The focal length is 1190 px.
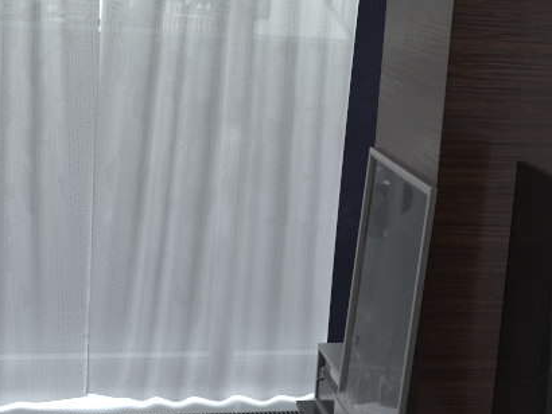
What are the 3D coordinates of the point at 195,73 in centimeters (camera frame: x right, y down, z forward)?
(-28, -48, 424)

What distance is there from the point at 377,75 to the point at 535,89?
1689 millimetres

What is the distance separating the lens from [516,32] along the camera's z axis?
2.63 meters

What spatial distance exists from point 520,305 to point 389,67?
0.77 meters

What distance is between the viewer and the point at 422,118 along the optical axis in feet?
9.12

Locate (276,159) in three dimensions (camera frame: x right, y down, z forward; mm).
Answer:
(3, -175, 4312)

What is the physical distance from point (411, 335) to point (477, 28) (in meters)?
0.72

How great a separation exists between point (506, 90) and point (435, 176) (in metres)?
0.25

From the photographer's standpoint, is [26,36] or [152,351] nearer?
[26,36]

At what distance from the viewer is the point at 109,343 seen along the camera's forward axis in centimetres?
438

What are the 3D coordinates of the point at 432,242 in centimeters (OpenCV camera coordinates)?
(36, 8, 271)

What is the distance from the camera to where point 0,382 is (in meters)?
4.31

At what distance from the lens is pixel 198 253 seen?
4332mm

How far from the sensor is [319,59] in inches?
168

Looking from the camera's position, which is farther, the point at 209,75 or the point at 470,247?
the point at 209,75

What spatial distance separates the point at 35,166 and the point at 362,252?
4.74 ft

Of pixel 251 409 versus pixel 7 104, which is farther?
pixel 251 409

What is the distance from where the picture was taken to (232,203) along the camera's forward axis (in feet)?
14.2

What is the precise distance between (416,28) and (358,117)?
1525 millimetres

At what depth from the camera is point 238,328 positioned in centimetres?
448

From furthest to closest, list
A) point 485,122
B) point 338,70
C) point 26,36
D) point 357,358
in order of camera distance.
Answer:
point 338,70, point 26,36, point 357,358, point 485,122

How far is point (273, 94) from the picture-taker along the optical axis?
429 centimetres

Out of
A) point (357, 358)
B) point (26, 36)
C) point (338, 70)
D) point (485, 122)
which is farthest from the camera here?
point (338, 70)
